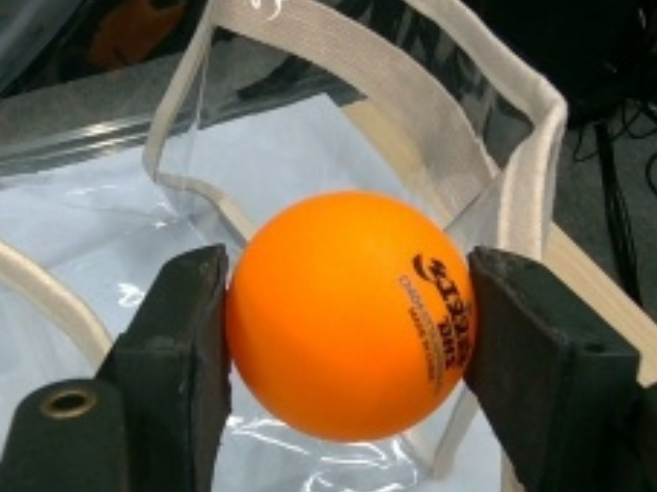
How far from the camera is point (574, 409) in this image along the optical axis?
0.232 ft

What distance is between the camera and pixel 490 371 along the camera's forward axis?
3.42 inches

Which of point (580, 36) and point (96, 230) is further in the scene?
point (580, 36)

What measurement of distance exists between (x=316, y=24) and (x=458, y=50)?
8.4 centimetres

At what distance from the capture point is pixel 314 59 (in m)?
0.285

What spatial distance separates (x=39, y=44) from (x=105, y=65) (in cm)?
3.6

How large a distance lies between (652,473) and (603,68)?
166.7 cm

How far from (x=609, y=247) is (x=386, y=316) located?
55.49 inches

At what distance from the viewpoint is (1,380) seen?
29.6 centimetres

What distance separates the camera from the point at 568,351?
69 mm

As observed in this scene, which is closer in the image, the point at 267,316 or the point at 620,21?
the point at 267,316

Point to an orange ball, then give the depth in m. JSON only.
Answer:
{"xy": [351, 314], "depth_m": 0.076}

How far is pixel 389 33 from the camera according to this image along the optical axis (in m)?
0.257

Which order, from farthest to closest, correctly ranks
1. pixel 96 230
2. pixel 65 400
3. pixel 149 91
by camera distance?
pixel 96 230, pixel 149 91, pixel 65 400

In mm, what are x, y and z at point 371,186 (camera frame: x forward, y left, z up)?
(430, -29, 40)

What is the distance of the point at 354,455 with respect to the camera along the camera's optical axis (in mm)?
307

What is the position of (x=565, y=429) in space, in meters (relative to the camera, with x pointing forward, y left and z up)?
(0.072, -0.027, -0.021)

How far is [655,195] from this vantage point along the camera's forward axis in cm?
148.5
